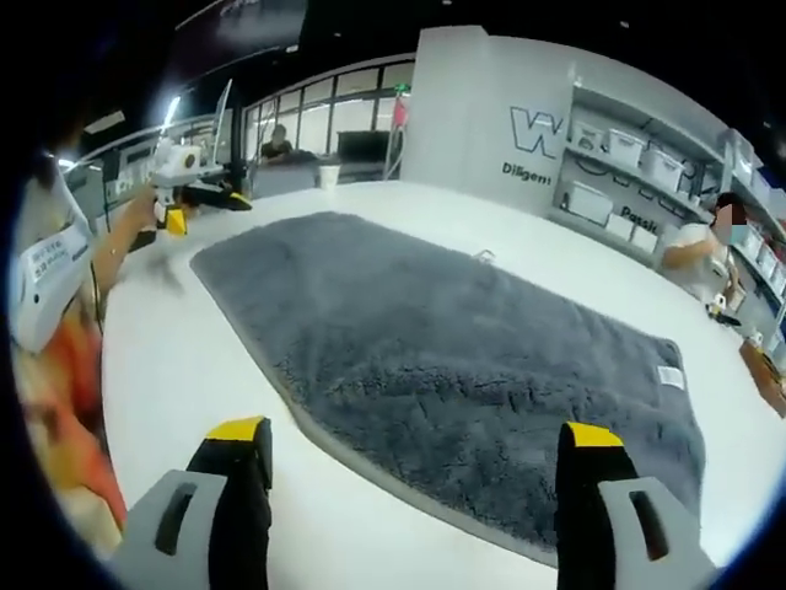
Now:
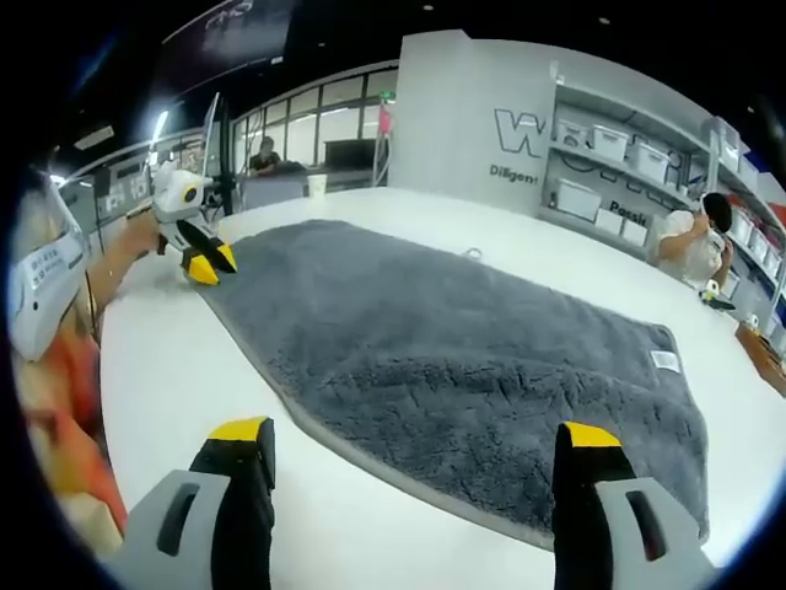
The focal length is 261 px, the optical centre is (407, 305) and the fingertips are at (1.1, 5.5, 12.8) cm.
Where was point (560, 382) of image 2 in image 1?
[569, 398]
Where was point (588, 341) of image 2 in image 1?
[598, 354]
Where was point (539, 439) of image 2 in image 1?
[545, 455]
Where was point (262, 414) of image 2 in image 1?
[259, 414]
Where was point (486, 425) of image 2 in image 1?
[495, 439]
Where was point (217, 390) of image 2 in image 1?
[221, 390]
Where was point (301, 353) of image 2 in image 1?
[309, 357]
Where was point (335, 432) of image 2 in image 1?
[343, 442]
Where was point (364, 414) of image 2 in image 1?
[372, 425]
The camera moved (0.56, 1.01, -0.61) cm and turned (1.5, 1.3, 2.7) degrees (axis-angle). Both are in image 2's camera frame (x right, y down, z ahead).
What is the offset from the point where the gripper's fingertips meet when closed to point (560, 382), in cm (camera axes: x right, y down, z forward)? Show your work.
Same point in image 1: (569, 398)
Lens distortion: too large to triangulate
Depth by eye ≈ 16.9 cm
Right of the camera ≈ 11.8 cm
Down from the camera ≈ 5.9 cm
From the fingertips = (right, down, depth) − fingertips = (11.8, 5.9, 16.9) − (1.1, 5.5, 12.8) = (10.7, 0.4, 4.1) cm
Between the fingers? no
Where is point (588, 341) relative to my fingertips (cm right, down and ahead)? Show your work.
Same point in image 1: (598, 354)
Lens distortion: too large to triangulate
Depth by eye ≈ 22.9 cm
Right of the camera ≈ 19.6 cm
Down from the camera ≈ 3.8 cm
From the fingertips = (right, down, depth) − fingertips = (19.6, 3.8, 22.9) − (1.1, 5.5, 12.8) = (18.5, -1.7, 10.1) cm
Between the fingers? no
